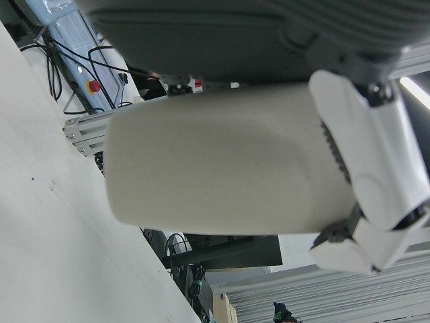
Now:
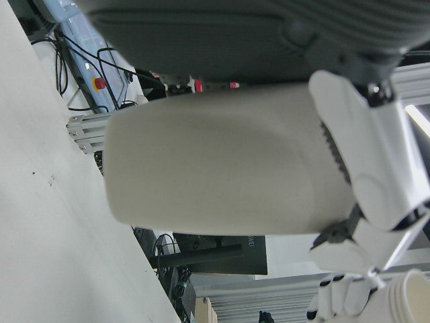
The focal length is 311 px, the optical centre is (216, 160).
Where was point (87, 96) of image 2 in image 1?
[82, 100]
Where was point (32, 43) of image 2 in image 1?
[21, 49]
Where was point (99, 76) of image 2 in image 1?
[92, 79]
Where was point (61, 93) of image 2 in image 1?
[56, 98]
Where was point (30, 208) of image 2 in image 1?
[32, 214]
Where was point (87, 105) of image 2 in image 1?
[83, 109]
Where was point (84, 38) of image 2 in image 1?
[73, 41]
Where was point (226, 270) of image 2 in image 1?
[240, 265]
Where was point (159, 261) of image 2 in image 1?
[172, 261]
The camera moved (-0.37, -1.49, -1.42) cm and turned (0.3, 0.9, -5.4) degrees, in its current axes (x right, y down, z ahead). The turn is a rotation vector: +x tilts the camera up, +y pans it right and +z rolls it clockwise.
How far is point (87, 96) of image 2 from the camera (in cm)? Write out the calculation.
Same point in image 1: (82, 100)
Lens distortion: small
Without the rotation = (82, 100) rotated by (-0.3, -0.9, 5.4) degrees = (83, 89)
Parallax in y = 89 - 96 = -7 px, too small to triangulate
Depth by eye ≈ 78.9 cm
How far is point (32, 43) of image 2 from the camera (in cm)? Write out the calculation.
Same point in image 1: (21, 49)
Lens distortion: small
Without the rotation = (21, 49) rotated by (-0.3, -0.9, 5.4) degrees = (26, 32)
Parallax in y = 32 - 43 = -11 px
Pixels from centre = 32 - 160 = -128 px
Depth = (focal length * move down - pixels from centre * move ahead) / parallax = (311 * (-1.49) - (-128) * (-1.42)) / (-11) = (-463.39 - 181.76) / (-11) = -645.15 / (-11) = 58.6 cm
